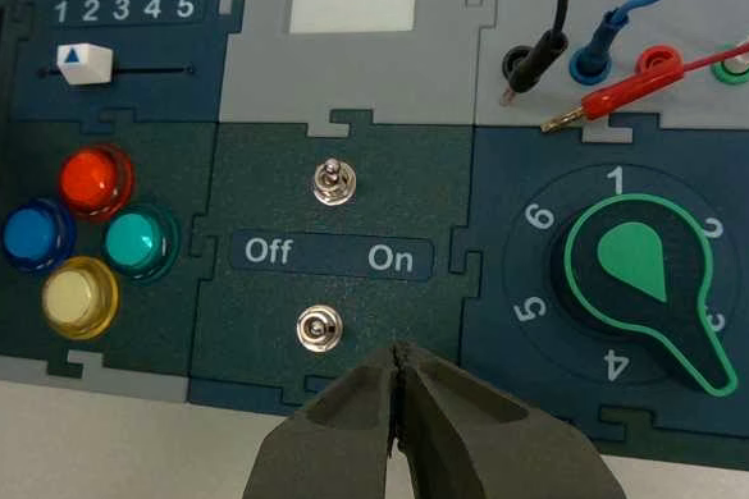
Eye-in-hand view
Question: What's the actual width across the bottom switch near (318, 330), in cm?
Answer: 1.7 cm.

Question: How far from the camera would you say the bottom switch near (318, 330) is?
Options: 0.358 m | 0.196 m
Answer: 0.196 m

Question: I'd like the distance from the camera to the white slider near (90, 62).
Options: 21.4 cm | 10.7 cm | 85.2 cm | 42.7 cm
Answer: 21.4 cm

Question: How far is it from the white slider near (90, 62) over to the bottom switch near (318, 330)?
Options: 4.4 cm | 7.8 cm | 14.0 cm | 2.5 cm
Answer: 14.0 cm

